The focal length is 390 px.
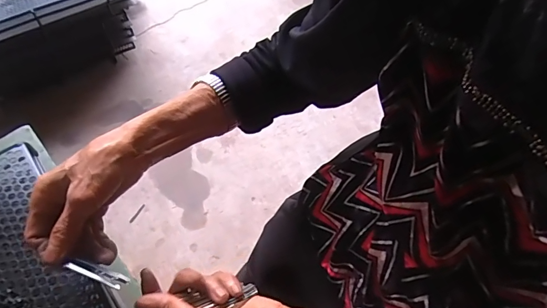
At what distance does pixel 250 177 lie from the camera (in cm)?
121.7

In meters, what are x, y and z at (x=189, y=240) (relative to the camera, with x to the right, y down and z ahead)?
(-0.242, 0.248, 1.080)

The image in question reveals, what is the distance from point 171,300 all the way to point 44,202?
0.460 feet

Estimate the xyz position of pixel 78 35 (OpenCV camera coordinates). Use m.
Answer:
(-0.667, -0.407, 1.275)

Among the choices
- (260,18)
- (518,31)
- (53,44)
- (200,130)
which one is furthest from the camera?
(260,18)

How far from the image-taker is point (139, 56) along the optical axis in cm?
153.5

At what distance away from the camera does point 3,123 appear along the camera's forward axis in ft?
4.34

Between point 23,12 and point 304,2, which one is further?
point 304,2

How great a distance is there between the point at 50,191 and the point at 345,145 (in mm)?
1041

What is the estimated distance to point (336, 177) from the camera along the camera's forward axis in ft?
1.50

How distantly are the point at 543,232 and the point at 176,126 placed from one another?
30.3 cm

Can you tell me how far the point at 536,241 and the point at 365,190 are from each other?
0.17 m

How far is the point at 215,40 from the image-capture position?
64.12 inches

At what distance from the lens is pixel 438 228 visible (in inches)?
11.77

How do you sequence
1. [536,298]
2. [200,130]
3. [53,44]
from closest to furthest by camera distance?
[536,298], [200,130], [53,44]

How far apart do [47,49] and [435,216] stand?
4.479 feet

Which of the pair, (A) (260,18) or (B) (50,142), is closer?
(B) (50,142)

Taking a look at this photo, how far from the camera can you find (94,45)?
4.462ft

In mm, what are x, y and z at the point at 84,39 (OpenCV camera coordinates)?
(-663, -400, 1308)

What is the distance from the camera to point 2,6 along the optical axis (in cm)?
117.6

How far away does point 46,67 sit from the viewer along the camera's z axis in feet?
4.28

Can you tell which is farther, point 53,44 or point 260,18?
point 260,18

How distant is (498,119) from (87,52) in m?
1.44
